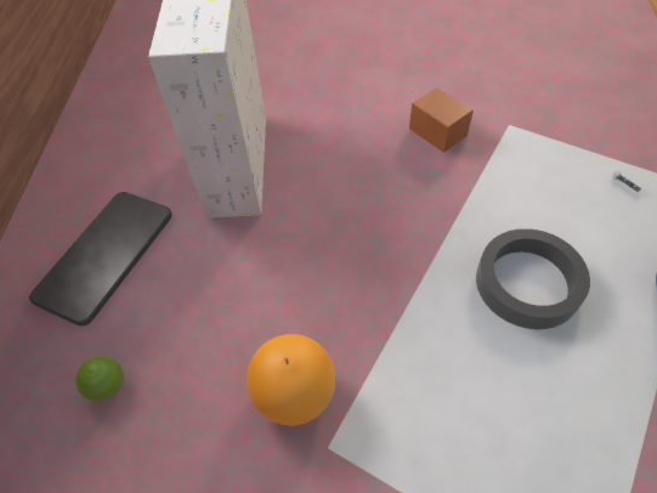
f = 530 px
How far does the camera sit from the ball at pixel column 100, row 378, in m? 0.452 m.
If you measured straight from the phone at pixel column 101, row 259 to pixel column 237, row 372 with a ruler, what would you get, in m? 0.199 m.
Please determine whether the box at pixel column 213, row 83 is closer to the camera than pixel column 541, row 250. Yes.
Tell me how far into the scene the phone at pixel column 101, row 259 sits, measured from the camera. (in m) 0.559 m.
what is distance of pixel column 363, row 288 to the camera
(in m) 0.537 m.
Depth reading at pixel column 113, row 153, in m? 0.661 m.
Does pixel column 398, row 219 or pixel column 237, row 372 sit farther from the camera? Pixel column 398, row 219.
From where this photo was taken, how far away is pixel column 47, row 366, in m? 0.500 m.
